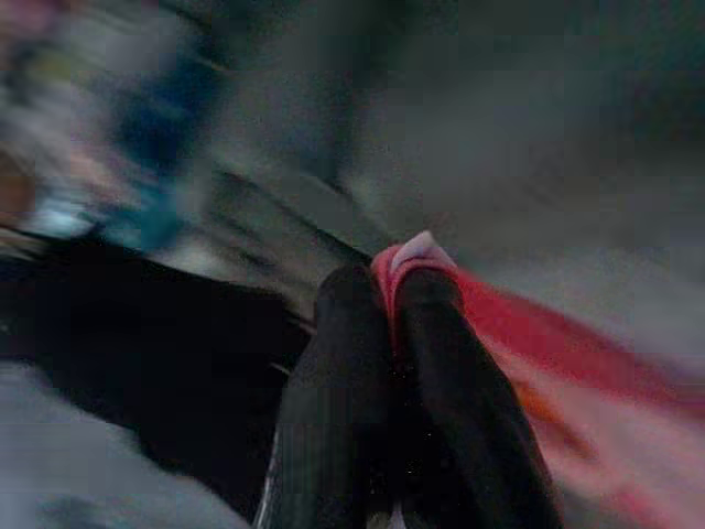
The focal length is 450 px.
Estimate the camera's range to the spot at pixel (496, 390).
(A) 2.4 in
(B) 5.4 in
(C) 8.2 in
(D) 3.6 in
A
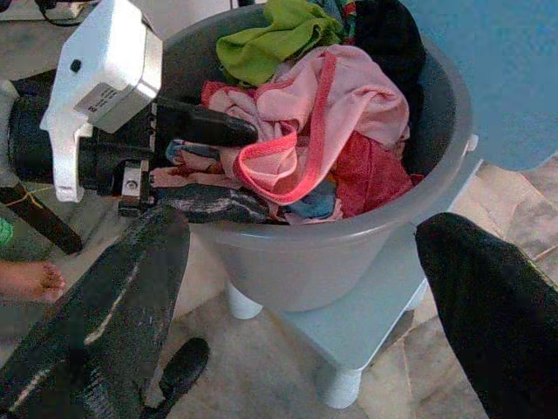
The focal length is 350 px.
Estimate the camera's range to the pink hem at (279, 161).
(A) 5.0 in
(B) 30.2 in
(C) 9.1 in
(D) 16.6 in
C
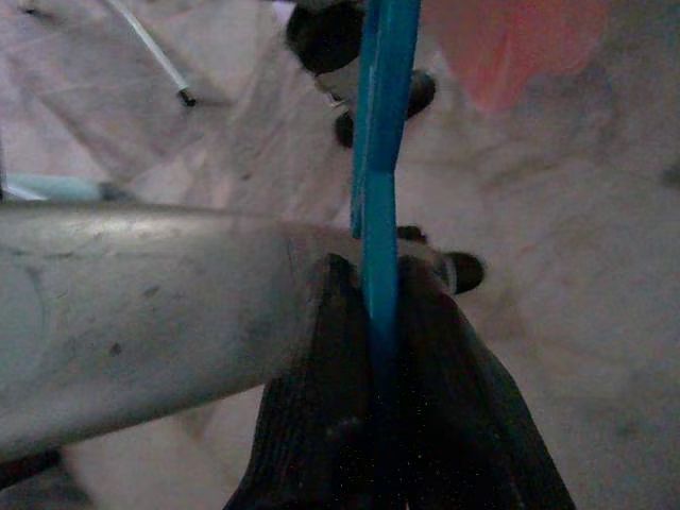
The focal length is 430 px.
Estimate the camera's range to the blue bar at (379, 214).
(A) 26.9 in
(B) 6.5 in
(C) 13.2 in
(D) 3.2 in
D
